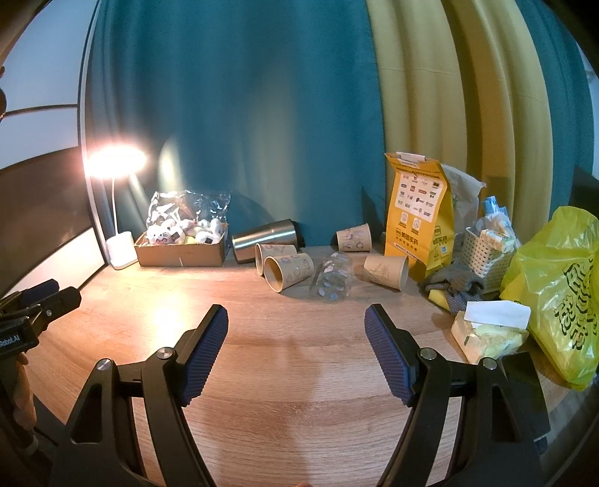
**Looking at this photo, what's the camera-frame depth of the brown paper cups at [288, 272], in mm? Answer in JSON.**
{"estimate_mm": 427}

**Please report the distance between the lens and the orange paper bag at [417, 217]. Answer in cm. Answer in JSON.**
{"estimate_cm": 41.2}

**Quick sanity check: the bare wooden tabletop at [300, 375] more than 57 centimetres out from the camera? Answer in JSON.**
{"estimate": false}

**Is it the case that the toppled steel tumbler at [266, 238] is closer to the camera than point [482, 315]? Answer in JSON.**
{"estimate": false}

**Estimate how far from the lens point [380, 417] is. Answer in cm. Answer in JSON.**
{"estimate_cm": 20.5}

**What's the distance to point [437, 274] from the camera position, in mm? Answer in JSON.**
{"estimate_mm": 383}

